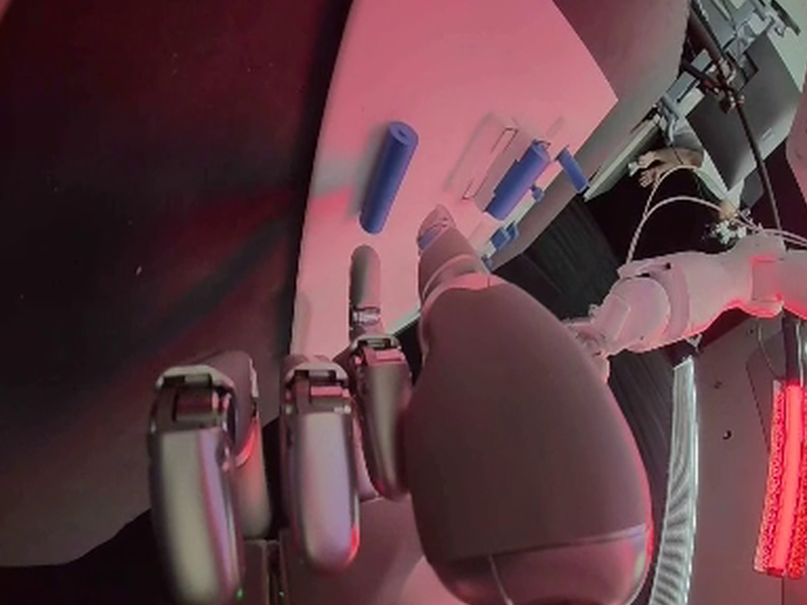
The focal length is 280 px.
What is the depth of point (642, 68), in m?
0.25
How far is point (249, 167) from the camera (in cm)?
8.7
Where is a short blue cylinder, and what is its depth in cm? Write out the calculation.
Location: (398, 150)
Edges: (369, 232), (406, 125)
Size in the image = sqrt((406 - 369)^2 + (232 - 125)^2) = 113 px
Actual size ≈ 4.8 cm
Distance = focal length * actual size / size in the image = 280 * 4.8 / 113 = 11.9 cm
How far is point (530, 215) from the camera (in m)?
0.48
